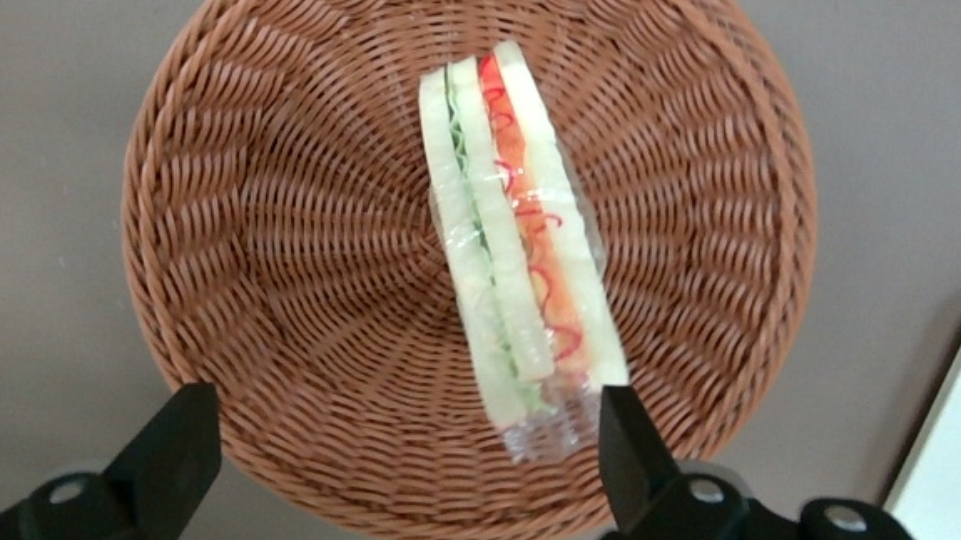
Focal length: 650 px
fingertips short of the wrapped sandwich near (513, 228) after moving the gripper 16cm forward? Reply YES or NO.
NO
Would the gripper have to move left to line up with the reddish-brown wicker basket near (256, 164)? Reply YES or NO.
YES
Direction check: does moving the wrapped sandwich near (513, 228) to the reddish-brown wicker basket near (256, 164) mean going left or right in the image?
left
